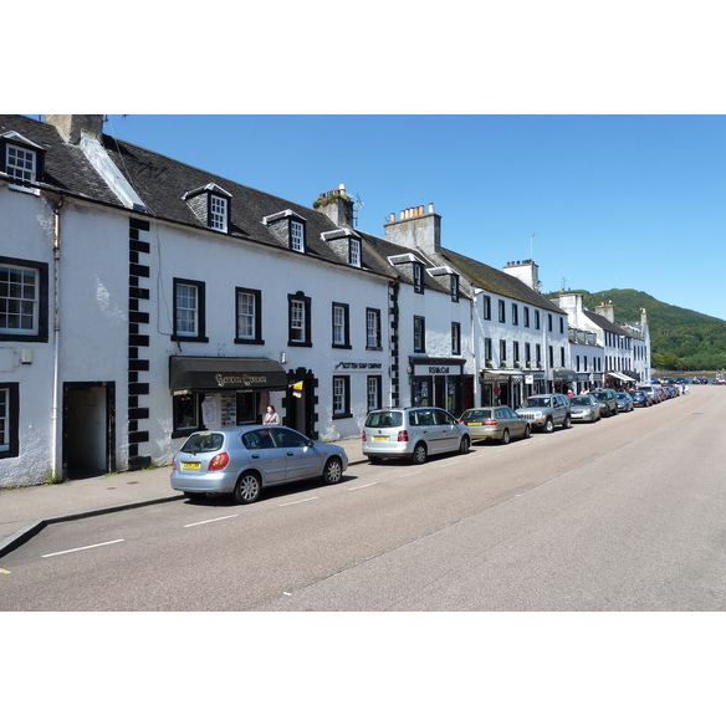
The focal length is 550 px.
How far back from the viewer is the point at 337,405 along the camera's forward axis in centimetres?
2156

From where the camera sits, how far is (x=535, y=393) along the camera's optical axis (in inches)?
1608

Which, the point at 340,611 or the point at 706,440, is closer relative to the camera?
the point at 340,611

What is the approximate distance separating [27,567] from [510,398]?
105 feet

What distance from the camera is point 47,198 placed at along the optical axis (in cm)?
1296

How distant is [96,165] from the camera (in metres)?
15.4

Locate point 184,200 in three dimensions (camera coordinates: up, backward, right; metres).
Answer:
(5.17, -17.35, -5.69)

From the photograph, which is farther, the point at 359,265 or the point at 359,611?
the point at 359,265

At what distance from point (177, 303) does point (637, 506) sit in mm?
12605

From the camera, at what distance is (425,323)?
89.5 feet

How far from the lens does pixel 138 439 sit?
14.5 meters

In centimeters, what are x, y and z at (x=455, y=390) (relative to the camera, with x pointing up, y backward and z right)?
(-154, -2995, 509)

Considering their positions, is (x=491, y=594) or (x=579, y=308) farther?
(x=579, y=308)

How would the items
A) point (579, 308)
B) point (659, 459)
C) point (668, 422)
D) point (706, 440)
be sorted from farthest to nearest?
point (579, 308), point (668, 422), point (706, 440), point (659, 459)

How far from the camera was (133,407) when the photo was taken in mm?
14395

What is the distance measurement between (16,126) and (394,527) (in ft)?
47.8

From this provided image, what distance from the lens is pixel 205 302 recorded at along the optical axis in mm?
16369

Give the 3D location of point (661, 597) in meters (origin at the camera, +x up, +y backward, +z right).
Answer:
(-2.38, -5.56, 3.04)

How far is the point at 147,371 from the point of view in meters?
14.7

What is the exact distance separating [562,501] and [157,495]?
26.9 ft

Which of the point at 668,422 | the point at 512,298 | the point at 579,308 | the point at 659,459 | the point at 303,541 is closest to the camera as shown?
the point at 303,541

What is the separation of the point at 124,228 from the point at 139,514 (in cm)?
802

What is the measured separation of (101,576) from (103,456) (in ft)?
27.4
